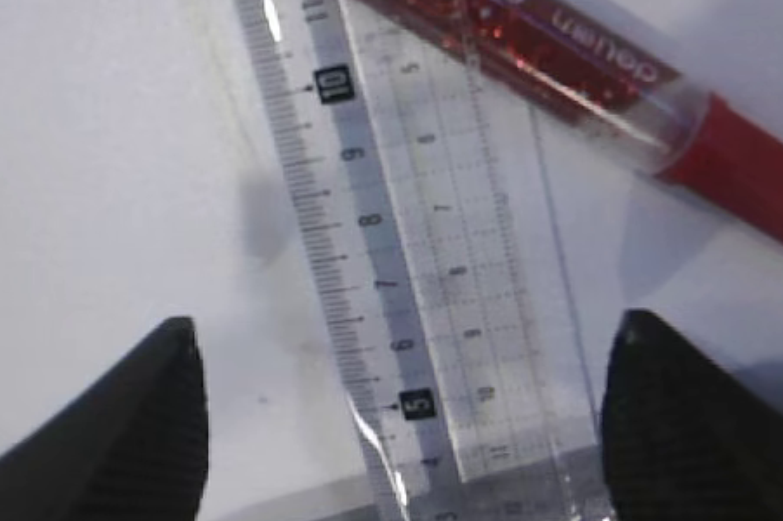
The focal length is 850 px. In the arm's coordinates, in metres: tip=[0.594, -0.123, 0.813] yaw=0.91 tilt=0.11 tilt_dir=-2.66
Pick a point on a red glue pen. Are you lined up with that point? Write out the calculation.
Red glue pen: at (544, 37)
Spot straight below the gripper: (403, 325)
Gap right in the picture ≈ 0.018 m
Gap up in the picture ≈ 0.042 m
Picture right, in the arm's axes = (cos(yaw), sin(yaw)) = (cos(0.91), sin(0.91)) = (0.614, 0.790)
Picture up, in the arm's axes = (-sin(yaw), cos(yaw)) = (-0.790, 0.614)
Move = gap right * picture right + gap up * picture up = 0.018 * (0.614, 0.790) + 0.042 * (-0.790, 0.614) = (-0.022, 0.040) m
Target = tip + move = (0.594, -0.123) + (-0.022, 0.040) = (0.572, -0.083) m
Distance to move = sqrt((-0.022)^2 + 0.040^2) = 0.046 m
Lined up (within 0.02 m)? 0.046 >= 0.02, so no
